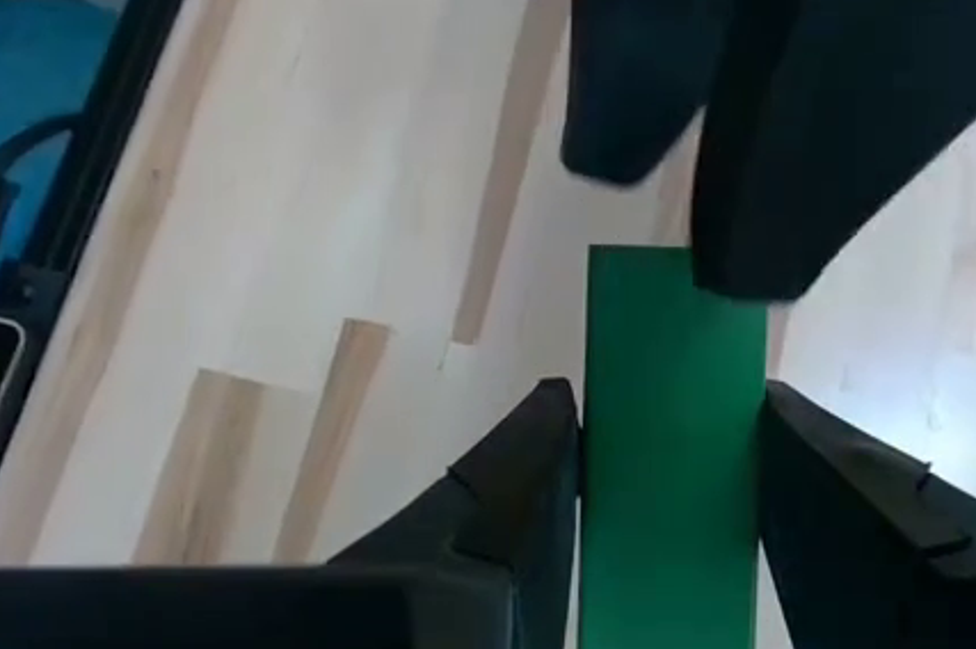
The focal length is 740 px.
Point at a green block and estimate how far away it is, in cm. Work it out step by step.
Position in the image: (677, 339)
Edges: (584, 468), (753, 475)
Span in the image = sqrt((753 - 584)^2 + (475 - 468)^2) = 169 px
True span ≈ 2.2 cm
Depth = focal length * true span / span in the image = 740 * 2.2 / 169 = 9.6 cm
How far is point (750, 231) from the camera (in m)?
0.066
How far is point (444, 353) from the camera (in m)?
0.228
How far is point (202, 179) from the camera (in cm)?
25.1
